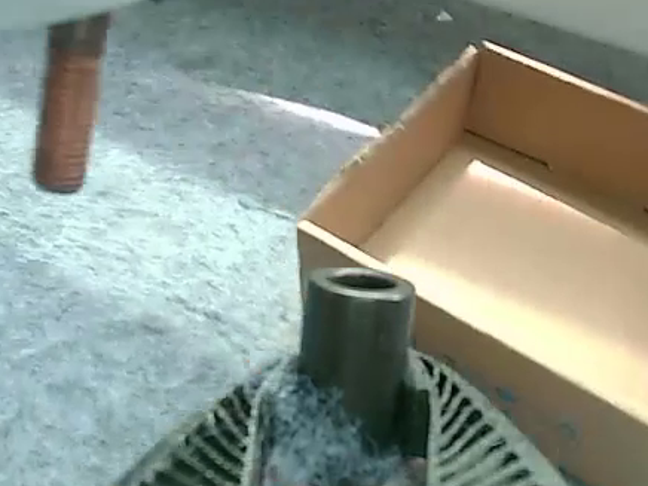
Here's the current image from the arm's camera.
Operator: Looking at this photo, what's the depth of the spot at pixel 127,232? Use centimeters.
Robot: 31.3 cm.
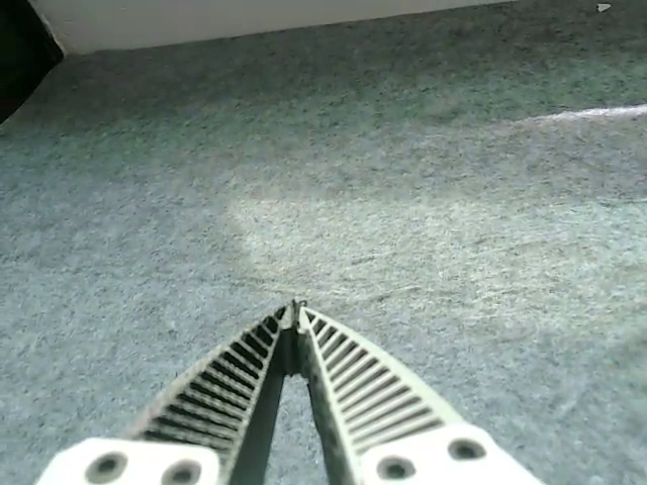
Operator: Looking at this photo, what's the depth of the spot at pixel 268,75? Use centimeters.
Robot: 40.3 cm.
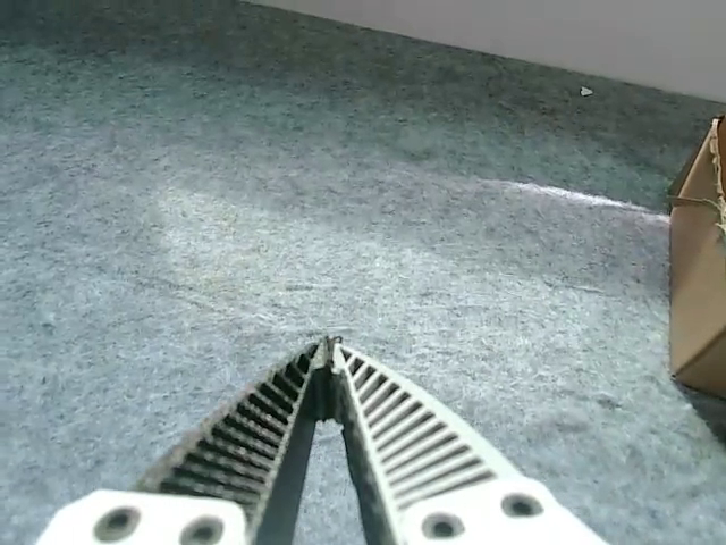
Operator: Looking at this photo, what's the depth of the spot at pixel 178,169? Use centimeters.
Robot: 29.4 cm.
